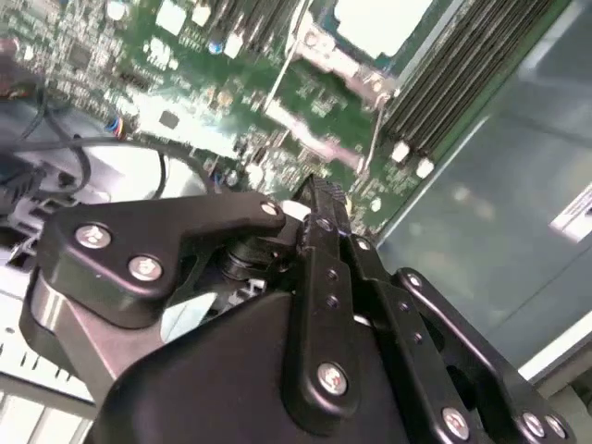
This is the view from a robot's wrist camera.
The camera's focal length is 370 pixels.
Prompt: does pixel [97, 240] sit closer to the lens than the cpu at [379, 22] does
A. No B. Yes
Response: B.

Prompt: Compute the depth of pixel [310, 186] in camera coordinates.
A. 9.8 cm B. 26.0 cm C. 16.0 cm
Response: C.

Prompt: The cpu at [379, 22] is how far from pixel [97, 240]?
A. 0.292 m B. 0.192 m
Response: B.

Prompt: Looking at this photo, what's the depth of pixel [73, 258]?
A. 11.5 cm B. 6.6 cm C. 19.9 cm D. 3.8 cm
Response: B.

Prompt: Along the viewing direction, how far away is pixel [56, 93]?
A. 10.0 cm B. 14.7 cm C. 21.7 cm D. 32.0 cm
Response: C.

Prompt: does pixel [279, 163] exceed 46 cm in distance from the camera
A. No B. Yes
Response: A.

